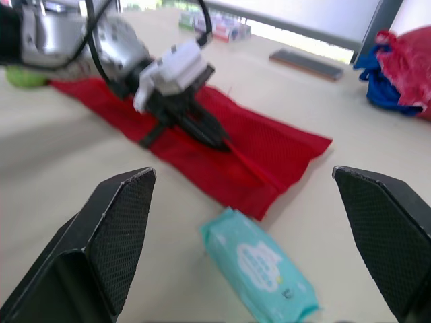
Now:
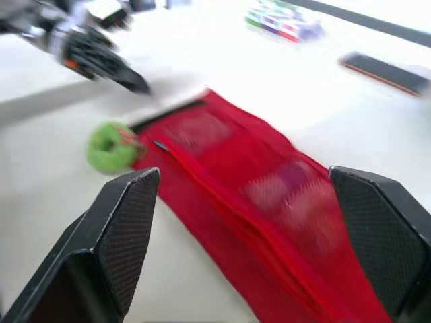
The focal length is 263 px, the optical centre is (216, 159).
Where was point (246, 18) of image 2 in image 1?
[179, 23]
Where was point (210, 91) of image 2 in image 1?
hidden
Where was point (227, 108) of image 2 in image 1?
hidden
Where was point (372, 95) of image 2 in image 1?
[299, 82]
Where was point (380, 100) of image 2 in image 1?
[306, 86]
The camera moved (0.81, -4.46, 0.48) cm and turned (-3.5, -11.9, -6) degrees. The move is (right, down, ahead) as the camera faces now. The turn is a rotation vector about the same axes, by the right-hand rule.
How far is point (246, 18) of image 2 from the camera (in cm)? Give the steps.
Same point in image 1: (179, 23)
Lens distortion: small
Without the rotation = (179, 23) rotated by (3.5, 11.9, 6) degrees = (249, 2)
Shift in y = 2 - 18 = -16 px
Pixels from centre = 2 - 159 = -157 px
Depth = (focal length * move down - pixels from centre * move ahead) / shift = (263 * (-4.46) - (-157) * 0.48) / (-16) = (-1172.98 - (-75.36)) / (-16) = -1097.62 / (-16) = 68.6 cm
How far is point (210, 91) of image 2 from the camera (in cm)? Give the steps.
Same point in image 1: hidden, so can't triangulate
Estimated depth ≈ 42.5 cm
